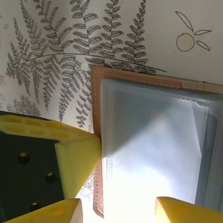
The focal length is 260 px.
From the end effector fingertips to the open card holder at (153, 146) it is 41 mm.
